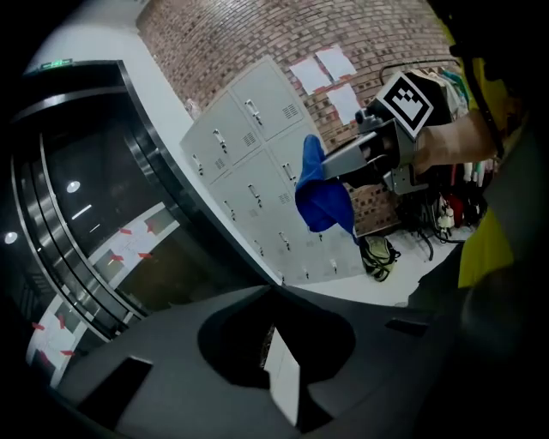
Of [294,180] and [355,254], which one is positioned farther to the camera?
[355,254]

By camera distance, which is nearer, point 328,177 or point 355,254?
point 328,177

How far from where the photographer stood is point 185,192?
2.756 ft

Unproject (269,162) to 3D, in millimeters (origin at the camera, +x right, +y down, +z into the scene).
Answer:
(-35, -350, 768)

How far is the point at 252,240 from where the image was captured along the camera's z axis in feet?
3.862

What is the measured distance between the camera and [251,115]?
629mm

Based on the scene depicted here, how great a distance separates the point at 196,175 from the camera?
36.69 inches

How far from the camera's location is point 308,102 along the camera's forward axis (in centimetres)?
80.2

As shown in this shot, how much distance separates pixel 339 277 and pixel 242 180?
130.2cm

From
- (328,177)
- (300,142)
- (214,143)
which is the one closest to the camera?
(328,177)

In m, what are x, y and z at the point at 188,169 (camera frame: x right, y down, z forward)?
(-0.696, -0.393, 0.884)

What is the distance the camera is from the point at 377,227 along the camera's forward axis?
49.06 inches

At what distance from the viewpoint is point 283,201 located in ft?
2.937

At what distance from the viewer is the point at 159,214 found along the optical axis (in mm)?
777

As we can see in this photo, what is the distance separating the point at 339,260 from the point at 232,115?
4.530 feet

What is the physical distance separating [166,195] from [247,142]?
77.3cm

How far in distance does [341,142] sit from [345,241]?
81.4cm

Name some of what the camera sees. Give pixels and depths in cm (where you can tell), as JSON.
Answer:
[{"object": "lockers", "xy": [257, 163], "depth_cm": 78.7}, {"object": "cloth", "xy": [322, 195], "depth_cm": 17.0}, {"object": "brick wall", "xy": [257, 35]}, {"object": "yellow-green bag", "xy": [378, 255], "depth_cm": 99.5}]
